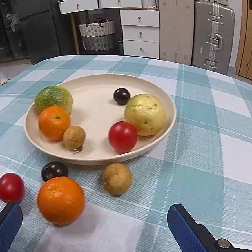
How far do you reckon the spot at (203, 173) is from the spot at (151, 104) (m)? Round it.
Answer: 0.09 meters
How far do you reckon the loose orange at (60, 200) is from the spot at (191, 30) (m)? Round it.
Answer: 1.66 meters
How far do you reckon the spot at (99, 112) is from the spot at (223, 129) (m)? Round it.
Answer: 0.19 meters
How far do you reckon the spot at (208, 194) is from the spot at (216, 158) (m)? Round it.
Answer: 0.05 meters
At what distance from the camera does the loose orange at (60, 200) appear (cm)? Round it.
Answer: 12 centimeters
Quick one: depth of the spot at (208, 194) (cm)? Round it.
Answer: 16 centimeters
